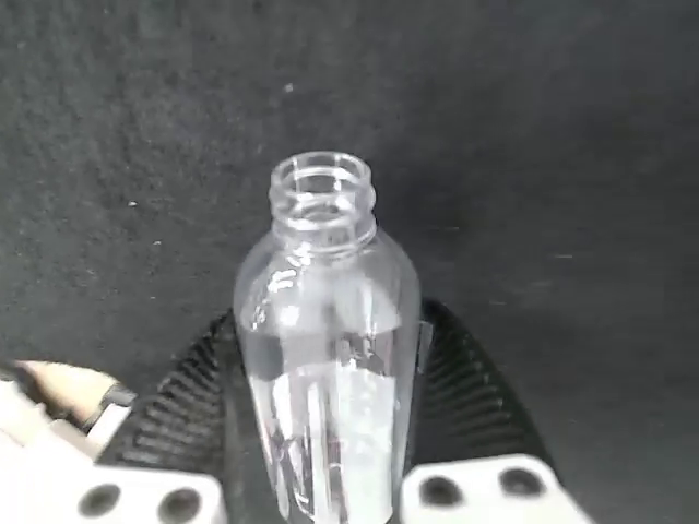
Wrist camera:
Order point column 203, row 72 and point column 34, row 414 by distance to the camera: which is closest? point column 203, row 72
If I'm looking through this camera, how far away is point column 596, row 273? 13.0 cm
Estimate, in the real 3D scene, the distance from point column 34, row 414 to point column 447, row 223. 19.8 cm
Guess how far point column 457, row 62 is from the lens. 10.9 cm
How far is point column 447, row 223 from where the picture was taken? 13.1 cm
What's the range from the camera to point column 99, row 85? 12.9 cm
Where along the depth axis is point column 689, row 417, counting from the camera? 15.1 cm
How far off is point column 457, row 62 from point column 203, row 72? 6.0 cm
